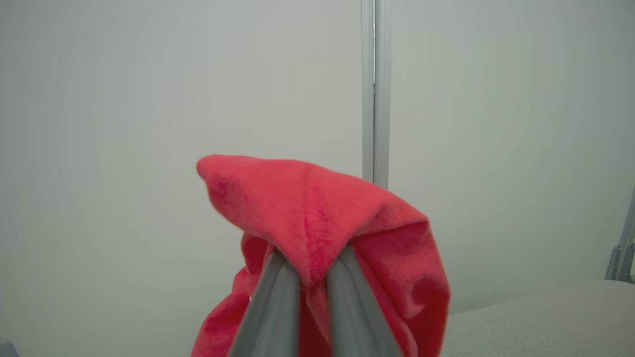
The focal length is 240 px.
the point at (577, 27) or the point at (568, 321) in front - the point at (568, 321)
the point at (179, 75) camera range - 49.1 cm
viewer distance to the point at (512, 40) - 62.7 cm
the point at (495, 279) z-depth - 80.1 cm
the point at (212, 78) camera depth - 50.6 cm
